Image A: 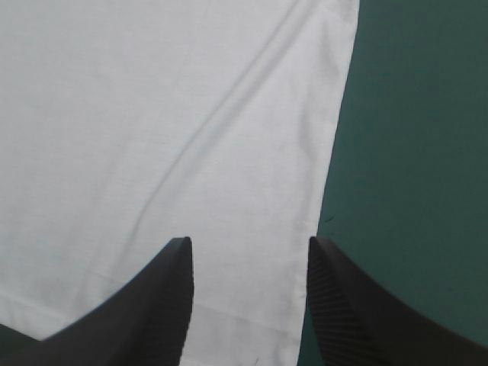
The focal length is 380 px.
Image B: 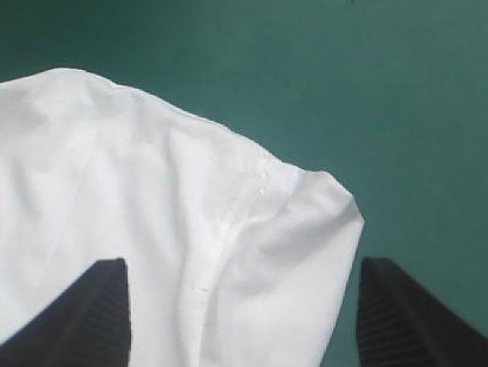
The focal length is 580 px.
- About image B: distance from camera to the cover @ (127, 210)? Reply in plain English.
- Roughly 15.9 in.
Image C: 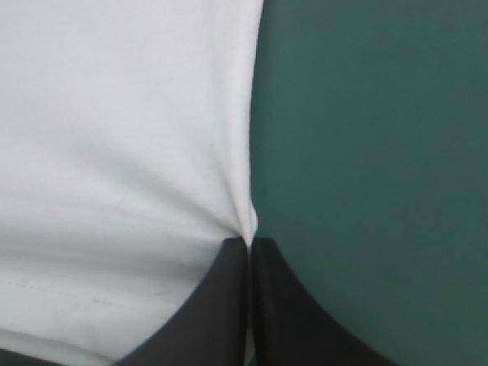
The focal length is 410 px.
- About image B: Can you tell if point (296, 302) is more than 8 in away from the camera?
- Yes.
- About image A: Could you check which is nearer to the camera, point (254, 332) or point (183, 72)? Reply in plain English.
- Point (254, 332) is in front.
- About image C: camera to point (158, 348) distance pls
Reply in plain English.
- It's roughly 2.7 in from the lens.
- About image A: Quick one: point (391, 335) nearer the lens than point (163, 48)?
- Yes.
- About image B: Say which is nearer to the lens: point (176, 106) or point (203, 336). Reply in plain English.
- That's point (203, 336).
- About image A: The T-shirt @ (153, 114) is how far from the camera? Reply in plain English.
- Roughly 12.4 in.
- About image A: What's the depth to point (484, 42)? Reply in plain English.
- 12.1 in, roughly.
